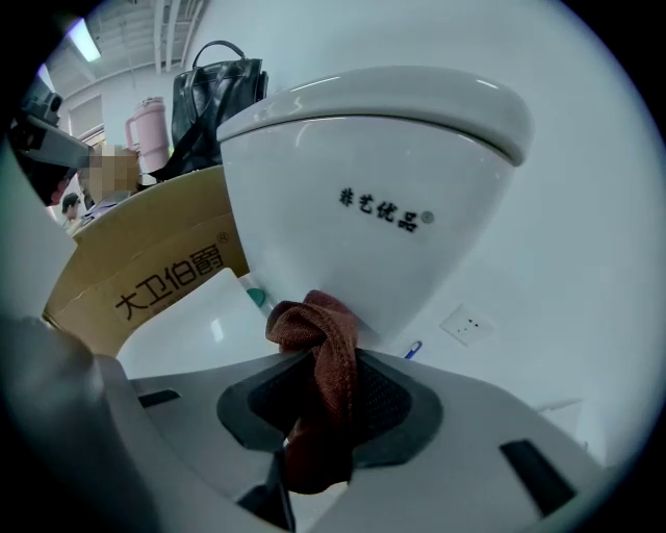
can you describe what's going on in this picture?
a gripper is holding a reddish-brown cloth in front of a white toilet with chinese lettering on its tank. a cardboard box with chinese writing stands to the left, with a black bag and a pink tumbler with a handle behind it. there's a white wall with an outlet on the right, and someone is partly visible in the background on the left.
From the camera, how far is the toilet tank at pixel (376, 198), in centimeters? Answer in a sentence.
That's 6.9 cm.
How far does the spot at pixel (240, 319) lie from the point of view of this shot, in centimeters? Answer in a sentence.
Its depth is about 25.0 cm.
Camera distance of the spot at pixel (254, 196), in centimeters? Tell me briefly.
Looks like 16.1 cm.
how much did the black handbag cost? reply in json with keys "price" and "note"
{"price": null, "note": "can't tell the price from the photo"}
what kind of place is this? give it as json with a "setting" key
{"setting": "indoor room with white walls, exposed pipes on the ceiling and bright ceiling lights"}
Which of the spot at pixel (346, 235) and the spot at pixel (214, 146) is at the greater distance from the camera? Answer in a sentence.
My answer is the spot at pixel (214, 146).
